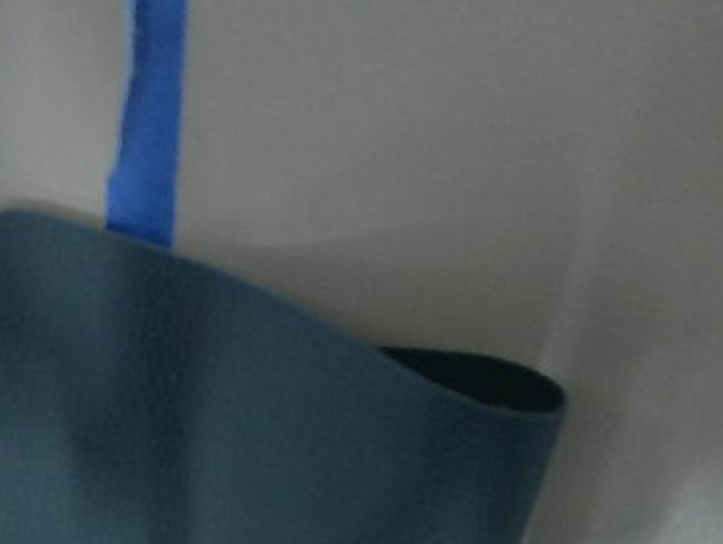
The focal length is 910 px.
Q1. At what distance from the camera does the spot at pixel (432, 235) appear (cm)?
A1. 12.8 cm

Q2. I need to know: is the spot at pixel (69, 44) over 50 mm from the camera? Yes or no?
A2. yes

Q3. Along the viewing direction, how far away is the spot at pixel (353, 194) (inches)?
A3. 5.0 in

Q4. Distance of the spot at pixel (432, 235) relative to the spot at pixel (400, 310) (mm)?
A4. 13 mm

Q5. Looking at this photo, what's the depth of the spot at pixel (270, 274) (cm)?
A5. 13.3 cm

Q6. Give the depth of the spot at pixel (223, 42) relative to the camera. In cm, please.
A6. 11.8 cm

